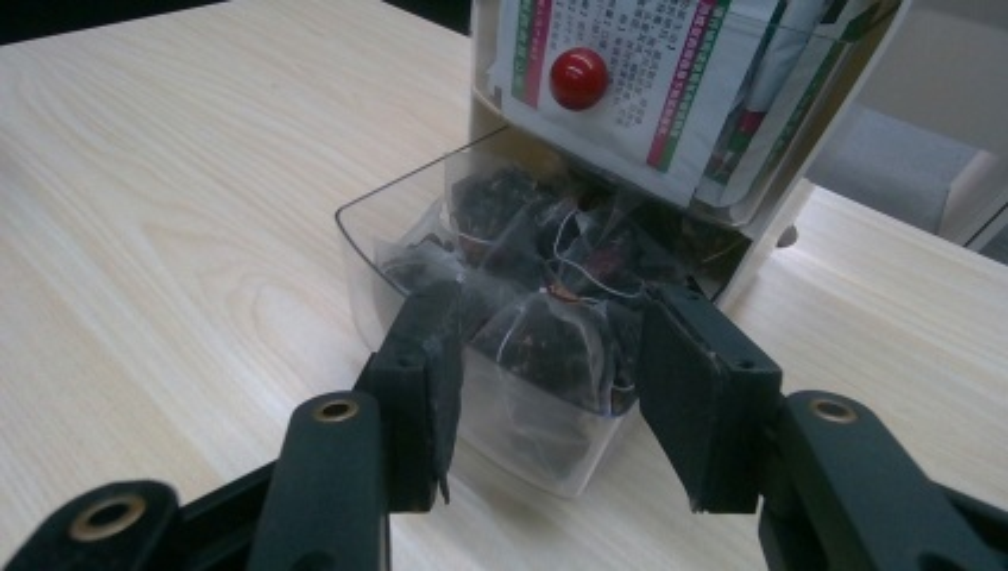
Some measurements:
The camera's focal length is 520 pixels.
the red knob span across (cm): 1.6
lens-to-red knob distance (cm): 14.7
